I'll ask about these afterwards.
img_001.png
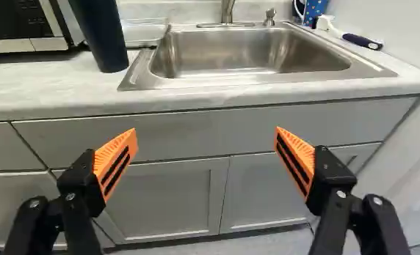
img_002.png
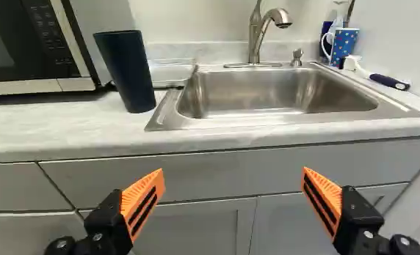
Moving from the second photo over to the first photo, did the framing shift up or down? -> down
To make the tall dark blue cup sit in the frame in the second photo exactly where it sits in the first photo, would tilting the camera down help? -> yes
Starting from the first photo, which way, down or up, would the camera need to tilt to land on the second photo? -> up
